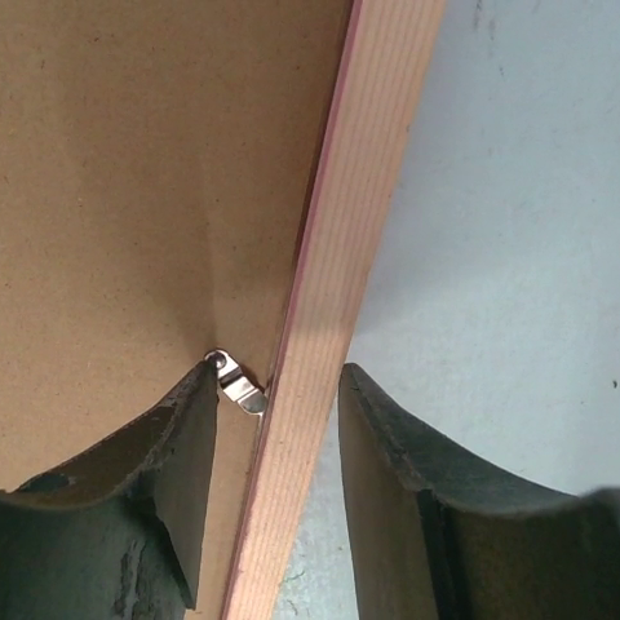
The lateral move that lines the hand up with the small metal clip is 1.0 centimeters to the left.
